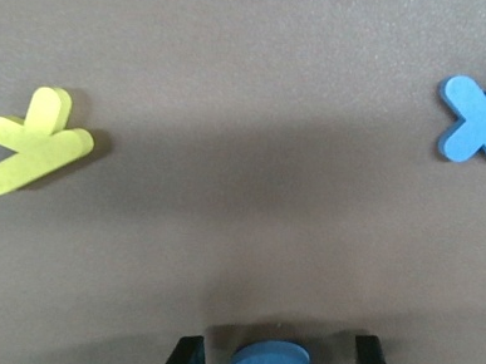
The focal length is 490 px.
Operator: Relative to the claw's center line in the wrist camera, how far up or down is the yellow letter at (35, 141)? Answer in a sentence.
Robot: The yellow letter at (35, 141) is 74 mm up.
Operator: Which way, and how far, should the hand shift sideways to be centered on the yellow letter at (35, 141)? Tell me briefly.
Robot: 69 mm left or so.
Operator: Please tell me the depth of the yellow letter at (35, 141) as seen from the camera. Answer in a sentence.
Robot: Its depth is about 140 mm.
